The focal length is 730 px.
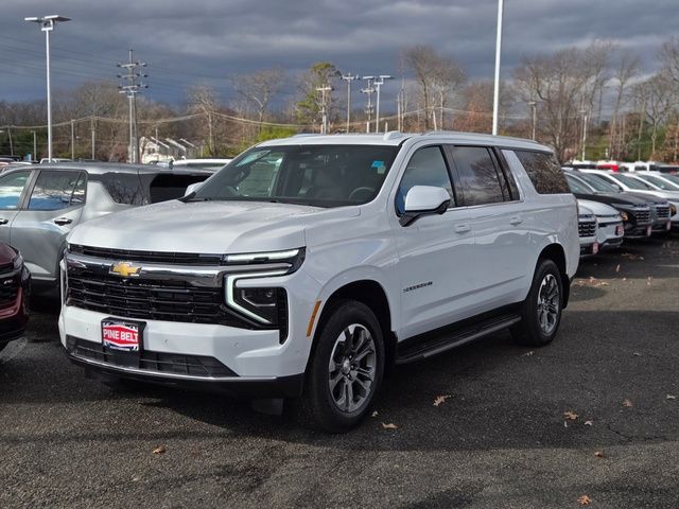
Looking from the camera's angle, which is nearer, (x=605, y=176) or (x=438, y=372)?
(x=438, y=372)

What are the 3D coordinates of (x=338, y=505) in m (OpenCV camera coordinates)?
(0.00, 1.27, 3.72)

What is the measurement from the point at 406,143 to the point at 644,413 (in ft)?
8.49

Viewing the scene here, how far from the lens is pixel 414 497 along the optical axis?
3797 mm

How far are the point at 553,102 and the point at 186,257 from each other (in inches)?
2068

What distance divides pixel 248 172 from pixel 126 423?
219 centimetres

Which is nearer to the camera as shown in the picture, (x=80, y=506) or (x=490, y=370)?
(x=80, y=506)

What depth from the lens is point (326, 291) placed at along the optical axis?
4.32m

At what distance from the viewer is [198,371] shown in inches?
164

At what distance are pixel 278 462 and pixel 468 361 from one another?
2.85m

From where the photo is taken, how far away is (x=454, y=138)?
6.14 metres

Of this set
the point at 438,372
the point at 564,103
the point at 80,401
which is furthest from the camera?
the point at 564,103

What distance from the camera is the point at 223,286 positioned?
4.10 metres

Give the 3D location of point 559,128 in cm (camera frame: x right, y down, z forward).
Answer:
(1549, -884, 5159)

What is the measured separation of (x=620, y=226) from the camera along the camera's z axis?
1367cm

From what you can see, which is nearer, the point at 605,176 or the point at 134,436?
the point at 134,436

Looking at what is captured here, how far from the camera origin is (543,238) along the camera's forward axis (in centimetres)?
706

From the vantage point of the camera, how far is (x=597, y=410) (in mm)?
5234

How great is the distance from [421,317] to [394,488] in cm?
163

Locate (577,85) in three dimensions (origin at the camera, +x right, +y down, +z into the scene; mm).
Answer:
(18614, -13224, 57312)

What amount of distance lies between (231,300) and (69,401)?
1953 mm

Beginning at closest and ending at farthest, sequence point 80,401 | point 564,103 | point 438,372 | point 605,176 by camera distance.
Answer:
1. point 80,401
2. point 438,372
3. point 605,176
4. point 564,103

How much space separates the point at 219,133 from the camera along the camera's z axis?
237 feet
